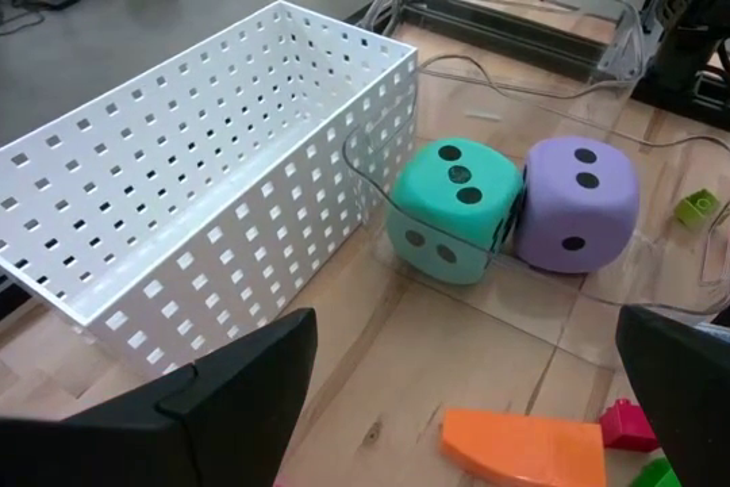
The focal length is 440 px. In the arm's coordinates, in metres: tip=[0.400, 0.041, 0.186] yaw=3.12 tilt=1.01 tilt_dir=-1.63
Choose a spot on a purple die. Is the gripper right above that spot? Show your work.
Purple die: pixel (577, 203)
Where the gripper would land: (429, 480)
Offset right in the image ≈ 0.100 m
Offset up in the image ≈ 0.162 m
Image right, in the arm's axes = (cos(yaw), sin(yaw)) = (cos(3.12), sin(3.12)) = (-1.000, 0.022)
Image up, in the arm's axes = (-sin(yaw), cos(yaw)) = (-0.022, -1.000)
Move = offset right * image right + offset up * image up = 0.100 * (-1.000, 0.022) + 0.162 * (-0.022, -1.000) = (-0.104, -0.160) m
New position = tip + move = (0.400, 0.041) + (-0.104, -0.160) = (0.296, -0.119) m
Length of the move = sqrt((-0.104)^2 + (-0.160)^2) = 0.191 m
Lined up (within 0.02 m)? 0.191 >= 0.02, so no
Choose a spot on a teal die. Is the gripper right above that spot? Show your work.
Teal die: pixel (454, 210)
Where the gripper would land: (429, 480)
Offset right in the image ≈ 0.011 m
Offset up in the image ≈ 0.147 m
Image right, in the arm's axes = (cos(yaw), sin(yaw)) = (cos(3.12), sin(3.12)) = (-1.000, 0.022)
Image up, in the arm's axes = (-sin(yaw), cos(yaw)) = (-0.022, -1.000)
Move = offset right * image right + offset up * image up = 0.011 * (-1.000, 0.022) + 0.147 * (-0.022, -1.000) = (-0.014, -0.147) m
New position = tip + move = (0.400, 0.041) + (-0.014, -0.147) = (0.386, -0.106) m
Length of the move = sqrt((-0.014)^2 + (-0.147)^2) = 0.148 m
Lined up (within 0.02 m)? 0.148 >= 0.02, so no
